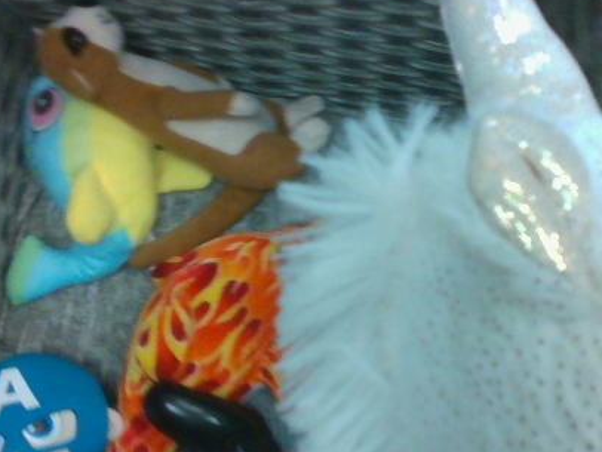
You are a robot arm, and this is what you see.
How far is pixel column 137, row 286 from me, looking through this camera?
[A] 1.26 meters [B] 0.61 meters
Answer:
B
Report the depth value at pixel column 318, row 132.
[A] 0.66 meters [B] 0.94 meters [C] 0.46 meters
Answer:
A
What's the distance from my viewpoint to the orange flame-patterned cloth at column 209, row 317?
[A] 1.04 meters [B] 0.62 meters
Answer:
B
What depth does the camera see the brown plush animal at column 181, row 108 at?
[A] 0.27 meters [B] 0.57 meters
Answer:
B
